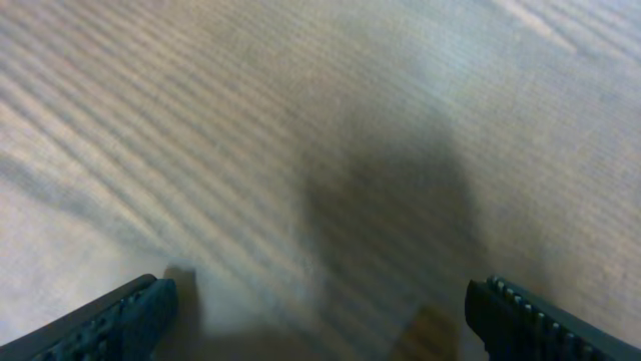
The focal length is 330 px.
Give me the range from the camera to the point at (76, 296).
9.9 centimeters
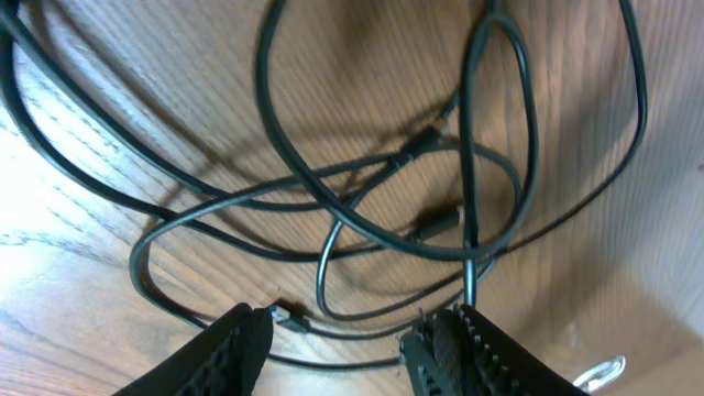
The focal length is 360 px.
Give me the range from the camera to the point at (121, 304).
19.0 centimeters
